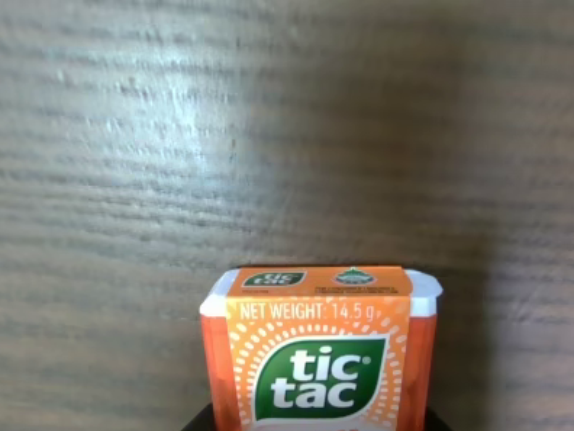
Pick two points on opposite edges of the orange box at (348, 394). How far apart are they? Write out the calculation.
Real size ~ 3.4 cm
Opposite edges: (213, 394), (426, 394)
Size in the image = 426 - 213 = 213 px
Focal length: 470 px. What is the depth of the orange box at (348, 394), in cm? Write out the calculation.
Depth = focal length * real size / size in the image = 470 * 3.4 / 213 = 7.5 cm
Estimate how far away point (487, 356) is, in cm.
10.0
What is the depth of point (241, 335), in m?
0.072
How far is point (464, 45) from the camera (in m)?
0.084
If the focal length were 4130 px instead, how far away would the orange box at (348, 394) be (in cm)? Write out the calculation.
Depth = focal length * real size / size in the image = 4130 * 3.4 / 213 = 65.9 cm
